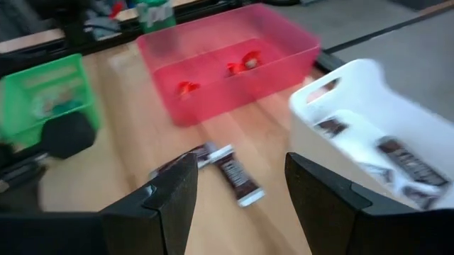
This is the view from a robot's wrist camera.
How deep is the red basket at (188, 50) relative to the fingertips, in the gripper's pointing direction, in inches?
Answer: 14.8
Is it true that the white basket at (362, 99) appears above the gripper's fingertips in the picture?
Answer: Yep
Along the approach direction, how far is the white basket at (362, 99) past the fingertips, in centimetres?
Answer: 20.9
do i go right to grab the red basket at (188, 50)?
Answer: Nope
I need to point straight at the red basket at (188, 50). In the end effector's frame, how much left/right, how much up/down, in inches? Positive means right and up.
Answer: (-3.3, 1.4)
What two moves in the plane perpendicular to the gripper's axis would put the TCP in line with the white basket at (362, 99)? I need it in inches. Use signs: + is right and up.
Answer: (6.9, -0.8)
